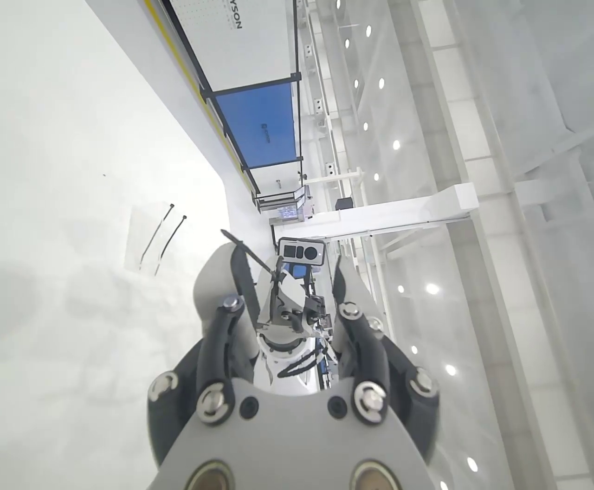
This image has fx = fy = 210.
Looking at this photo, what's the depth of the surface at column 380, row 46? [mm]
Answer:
4022mm, roughly.
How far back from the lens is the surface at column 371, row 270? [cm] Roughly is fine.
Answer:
That's 476cm.
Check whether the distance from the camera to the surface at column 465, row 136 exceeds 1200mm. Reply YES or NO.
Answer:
YES
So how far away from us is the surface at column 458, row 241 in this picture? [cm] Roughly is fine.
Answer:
306cm from the camera.
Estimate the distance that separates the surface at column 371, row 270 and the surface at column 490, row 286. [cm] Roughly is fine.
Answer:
Around 216cm.
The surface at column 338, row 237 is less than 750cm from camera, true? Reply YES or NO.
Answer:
YES
